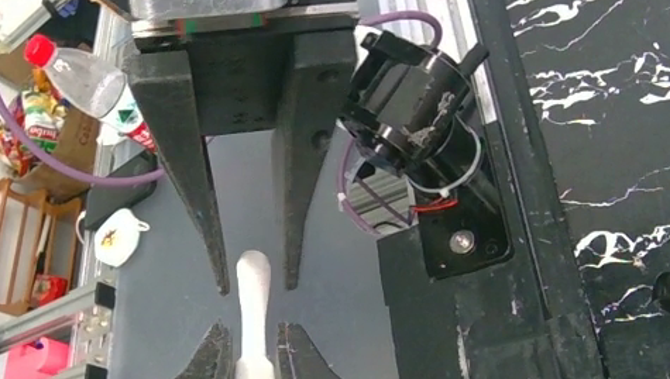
nearer to lens (the surface at 545,292 / the surface at 335,50): surface at 335,50
direct distance the surface at 426,214–the surface at 545,292 (mm): 119
which farther the surface at 186,316 or the surface at 669,81: surface at 186,316
the surface at 426,214 vs the surface at 588,244 farther: surface at 426,214
